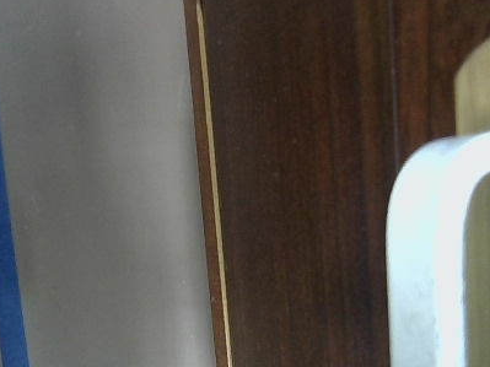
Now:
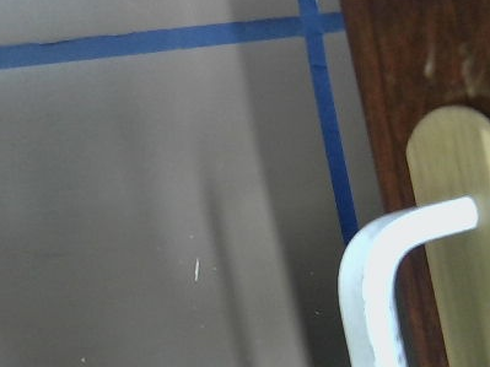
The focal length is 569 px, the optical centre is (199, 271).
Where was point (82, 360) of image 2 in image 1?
out of view
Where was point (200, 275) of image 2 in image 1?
out of view
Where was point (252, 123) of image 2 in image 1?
out of view
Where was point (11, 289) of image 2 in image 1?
out of view
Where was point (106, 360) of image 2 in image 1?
out of view
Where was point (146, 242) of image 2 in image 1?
out of view
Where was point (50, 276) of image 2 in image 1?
out of view
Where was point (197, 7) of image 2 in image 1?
out of view
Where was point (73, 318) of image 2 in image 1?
out of view
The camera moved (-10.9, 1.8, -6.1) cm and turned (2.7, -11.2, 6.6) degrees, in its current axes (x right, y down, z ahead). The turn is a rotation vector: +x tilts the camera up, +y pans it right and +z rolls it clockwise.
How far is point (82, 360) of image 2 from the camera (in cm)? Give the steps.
Match in image 1: out of view, so can't triangulate
Depth by eye ≈ 25.2 cm
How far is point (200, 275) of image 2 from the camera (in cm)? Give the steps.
Match in image 1: out of view, so can't triangulate
Depth by eye ≈ 26.8 cm
